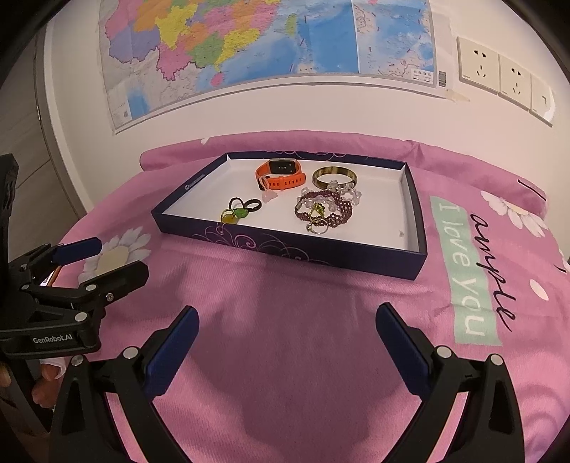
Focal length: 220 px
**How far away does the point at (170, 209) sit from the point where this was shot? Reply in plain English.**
Roughly 10.2 inches from the viewpoint.

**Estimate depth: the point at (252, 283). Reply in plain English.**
7.1 inches or so.

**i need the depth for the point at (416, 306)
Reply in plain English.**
It's 5.6 inches away.

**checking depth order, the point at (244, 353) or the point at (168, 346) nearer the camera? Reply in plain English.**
Closer: the point at (168, 346)

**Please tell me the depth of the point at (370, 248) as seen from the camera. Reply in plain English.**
The point at (370, 248) sits about 6.1 inches away.

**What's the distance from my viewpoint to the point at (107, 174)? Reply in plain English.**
27.5 inches from the camera.

